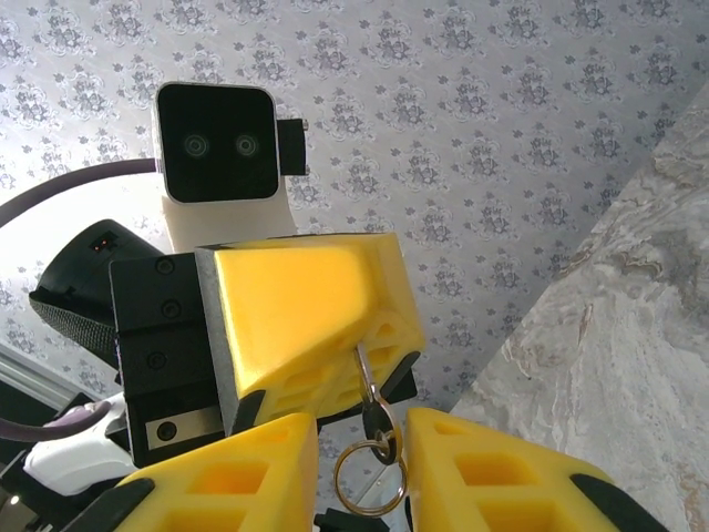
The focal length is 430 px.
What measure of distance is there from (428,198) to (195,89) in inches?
20.01

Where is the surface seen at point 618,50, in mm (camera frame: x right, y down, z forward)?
(358, -295, 584)

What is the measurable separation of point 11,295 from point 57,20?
411 millimetres

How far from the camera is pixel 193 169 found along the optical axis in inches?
6.19

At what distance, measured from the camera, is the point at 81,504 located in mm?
397

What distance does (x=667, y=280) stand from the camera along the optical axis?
405mm

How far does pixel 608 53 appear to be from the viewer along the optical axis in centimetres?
58.5

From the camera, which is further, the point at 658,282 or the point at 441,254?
the point at 441,254

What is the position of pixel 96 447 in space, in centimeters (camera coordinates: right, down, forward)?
(-18.8, 13.1, 31.1)

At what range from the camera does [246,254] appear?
97 millimetres

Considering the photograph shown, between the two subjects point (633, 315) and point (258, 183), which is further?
point (633, 315)

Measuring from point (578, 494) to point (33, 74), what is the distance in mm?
794

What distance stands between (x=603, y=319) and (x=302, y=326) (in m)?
0.458

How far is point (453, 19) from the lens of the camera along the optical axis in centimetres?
58.0

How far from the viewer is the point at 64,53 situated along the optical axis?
0.601 m

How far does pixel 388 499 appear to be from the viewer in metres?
0.647

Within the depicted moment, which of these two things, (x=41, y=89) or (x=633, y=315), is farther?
(x=41, y=89)
